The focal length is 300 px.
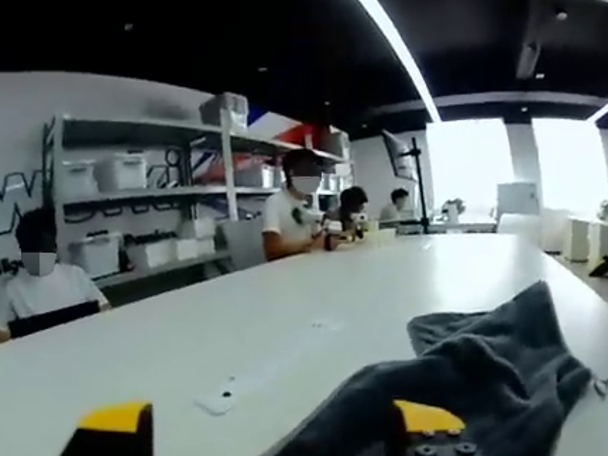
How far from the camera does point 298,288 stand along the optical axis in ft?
2.621

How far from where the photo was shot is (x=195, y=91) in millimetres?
3247

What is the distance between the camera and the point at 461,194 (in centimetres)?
548.6

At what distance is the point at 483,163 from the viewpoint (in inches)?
210.48

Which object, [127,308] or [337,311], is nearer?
[337,311]

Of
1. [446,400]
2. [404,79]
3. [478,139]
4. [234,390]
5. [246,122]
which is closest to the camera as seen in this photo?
[446,400]

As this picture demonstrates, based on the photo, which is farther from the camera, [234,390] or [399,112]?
[399,112]

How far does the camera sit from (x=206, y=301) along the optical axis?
735mm

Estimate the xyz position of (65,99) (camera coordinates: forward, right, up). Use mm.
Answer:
(1766, -1995, 1225)

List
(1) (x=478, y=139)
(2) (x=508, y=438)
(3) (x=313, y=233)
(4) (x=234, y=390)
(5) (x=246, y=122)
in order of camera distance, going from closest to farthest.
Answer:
(2) (x=508, y=438), (4) (x=234, y=390), (3) (x=313, y=233), (5) (x=246, y=122), (1) (x=478, y=139)

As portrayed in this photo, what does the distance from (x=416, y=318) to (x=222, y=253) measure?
2121 millimetres

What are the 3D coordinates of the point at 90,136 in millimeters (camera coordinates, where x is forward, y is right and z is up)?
(1822, -1641, 799)

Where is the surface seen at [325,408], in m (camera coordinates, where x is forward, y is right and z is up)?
(0.227, 0.021, -0.158)

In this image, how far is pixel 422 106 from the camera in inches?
203.71

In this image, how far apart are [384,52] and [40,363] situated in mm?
4537

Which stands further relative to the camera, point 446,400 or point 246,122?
point 246,122

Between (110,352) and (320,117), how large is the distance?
5762 millimetres

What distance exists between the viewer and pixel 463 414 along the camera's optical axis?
19.1 centimetres

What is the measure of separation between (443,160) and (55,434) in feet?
21.612

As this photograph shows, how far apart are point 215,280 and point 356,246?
88.0 centimetres

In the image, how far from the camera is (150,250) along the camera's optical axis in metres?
2.006

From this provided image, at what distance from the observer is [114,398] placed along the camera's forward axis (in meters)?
0.269

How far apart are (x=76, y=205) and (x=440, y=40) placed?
4499 millimetres
